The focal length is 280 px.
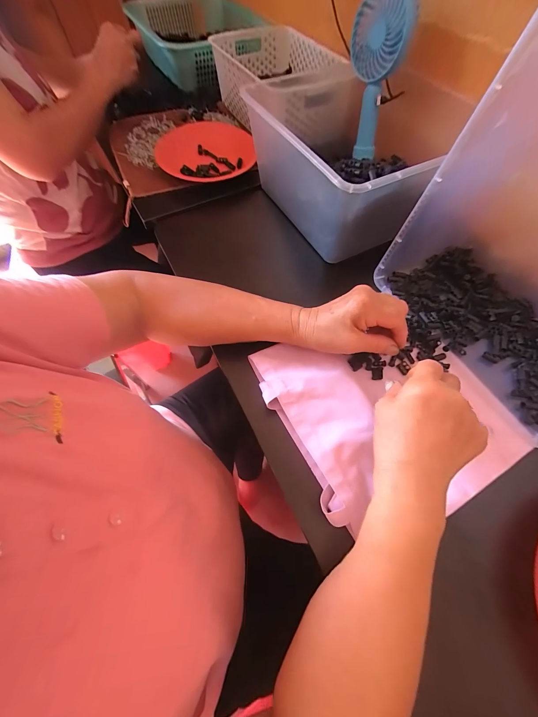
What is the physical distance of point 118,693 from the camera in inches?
5.94

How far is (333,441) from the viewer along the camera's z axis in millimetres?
296

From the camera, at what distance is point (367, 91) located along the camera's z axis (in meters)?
0.468

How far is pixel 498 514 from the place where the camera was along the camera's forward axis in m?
0.289

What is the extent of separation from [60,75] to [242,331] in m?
0.912

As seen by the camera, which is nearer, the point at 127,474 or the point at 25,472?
the point at 25,472

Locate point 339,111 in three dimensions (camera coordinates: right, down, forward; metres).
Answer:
(0.143, -0.497, 0.553)

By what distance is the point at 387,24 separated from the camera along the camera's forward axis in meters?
0.432

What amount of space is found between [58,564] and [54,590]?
0.042 ft

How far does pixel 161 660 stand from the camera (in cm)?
17.6

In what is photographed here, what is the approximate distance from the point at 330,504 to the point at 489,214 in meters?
0.422

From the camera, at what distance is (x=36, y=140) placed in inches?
18.03

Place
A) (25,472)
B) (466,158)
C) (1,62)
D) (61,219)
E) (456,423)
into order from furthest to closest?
(61,219) > (1,62) > (466,158) > (456,423) > (25,472)

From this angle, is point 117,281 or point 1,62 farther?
point 1,62

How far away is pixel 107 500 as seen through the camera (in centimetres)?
21.1

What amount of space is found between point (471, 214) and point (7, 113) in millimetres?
713

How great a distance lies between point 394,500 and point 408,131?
62.6 centimetres

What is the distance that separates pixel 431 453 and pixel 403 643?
0.131 m

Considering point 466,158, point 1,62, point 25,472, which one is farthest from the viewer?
point 1,62

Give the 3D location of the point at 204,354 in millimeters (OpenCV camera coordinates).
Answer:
(-221, -13, 938)

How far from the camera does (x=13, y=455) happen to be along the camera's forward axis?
0.178m

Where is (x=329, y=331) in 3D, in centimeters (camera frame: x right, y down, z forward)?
(6.7, -2.9, 30.3)

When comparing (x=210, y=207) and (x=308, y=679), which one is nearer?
(x=308, y=679)
